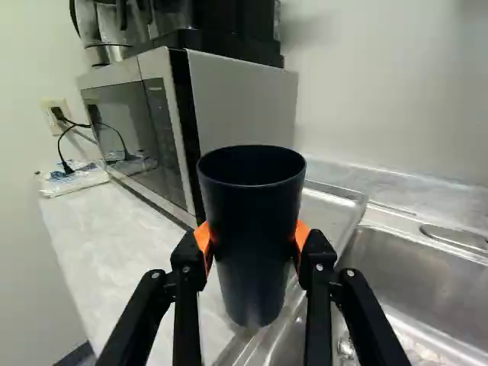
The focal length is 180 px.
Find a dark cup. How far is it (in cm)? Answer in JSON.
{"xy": [252, 171], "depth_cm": 17.9}
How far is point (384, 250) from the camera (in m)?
0.407
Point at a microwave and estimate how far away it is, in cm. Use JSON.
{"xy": [165, 106], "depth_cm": 26.8}
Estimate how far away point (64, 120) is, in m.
0.598
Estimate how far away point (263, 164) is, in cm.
17.4
